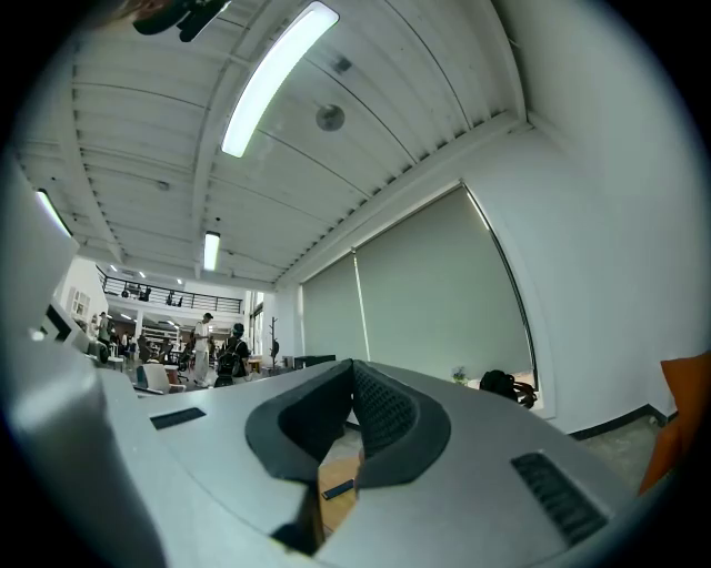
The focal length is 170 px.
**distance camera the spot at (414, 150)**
1.53 metres

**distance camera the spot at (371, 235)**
2.31 metres

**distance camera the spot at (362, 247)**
2.49 metres

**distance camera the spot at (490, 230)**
1.31 metres

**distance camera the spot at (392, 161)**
1.64 metres

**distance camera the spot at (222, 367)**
1.91 metres

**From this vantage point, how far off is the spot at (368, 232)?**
2.25 metres

